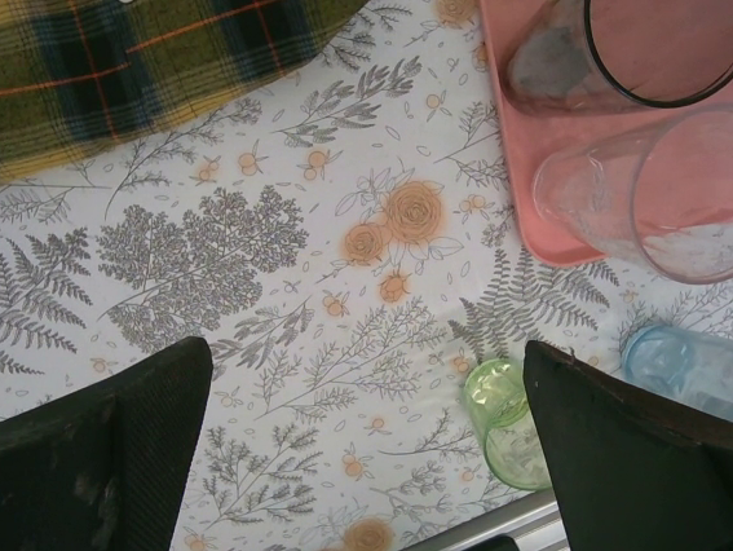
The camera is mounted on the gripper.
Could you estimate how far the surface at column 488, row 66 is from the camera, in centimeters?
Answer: about 35.2cm
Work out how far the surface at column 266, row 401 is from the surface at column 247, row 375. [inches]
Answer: about 1.0in
